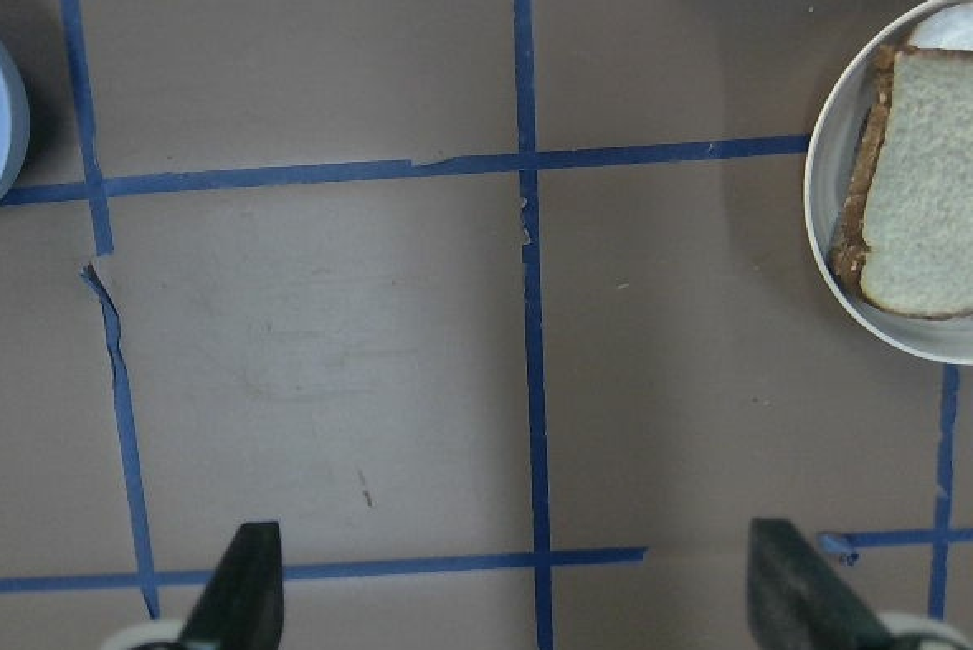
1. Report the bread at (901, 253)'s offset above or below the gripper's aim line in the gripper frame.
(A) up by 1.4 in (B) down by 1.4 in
(A)
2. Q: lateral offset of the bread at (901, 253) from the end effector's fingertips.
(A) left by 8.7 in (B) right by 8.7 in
(B)
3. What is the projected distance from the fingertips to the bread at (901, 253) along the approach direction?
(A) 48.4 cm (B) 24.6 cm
(B)
